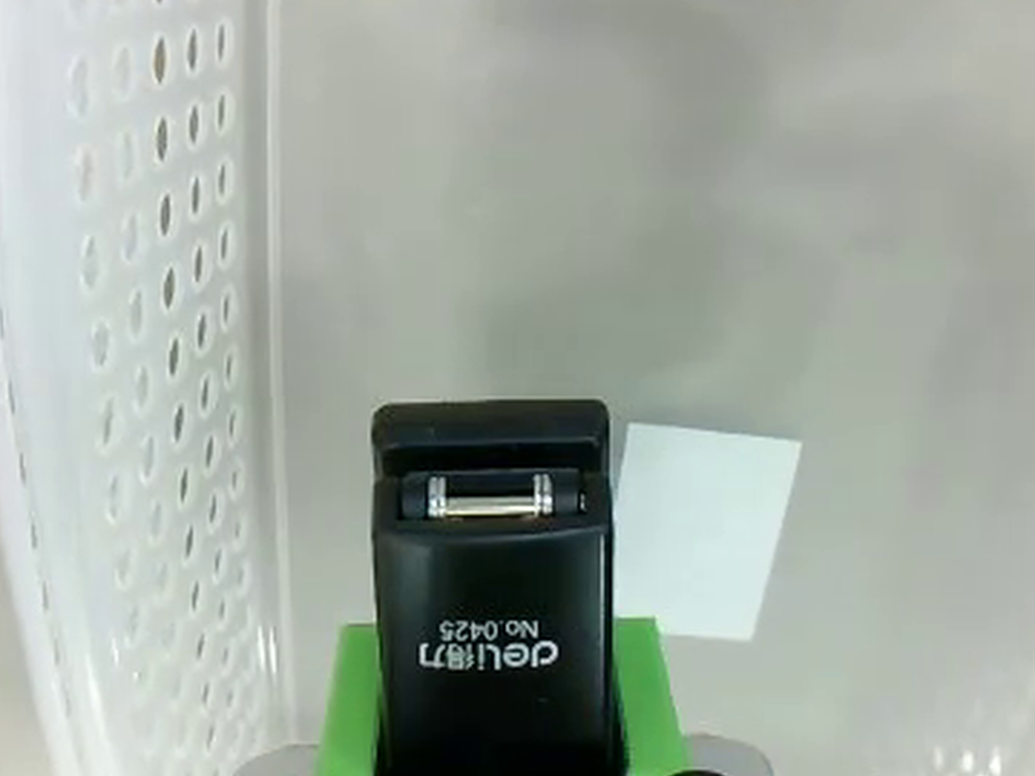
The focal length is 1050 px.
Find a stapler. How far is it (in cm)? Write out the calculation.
Position in the image: (493, 760)
Endpoints: (382, 717), (617, 711)
Size in pixels = √((617 - 382)² + (717 - 711)²) = 235 px
Actual size ≈ 2.7 cm
Distance from the camera = focal length · actual size / size in pixels = 1050 · 2.7 / 235 = 12.1 cm
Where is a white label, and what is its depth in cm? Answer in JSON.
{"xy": [708, 527], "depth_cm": 21.0}
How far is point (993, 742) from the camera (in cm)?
22.9
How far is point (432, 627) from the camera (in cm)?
11.2
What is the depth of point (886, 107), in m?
0.17
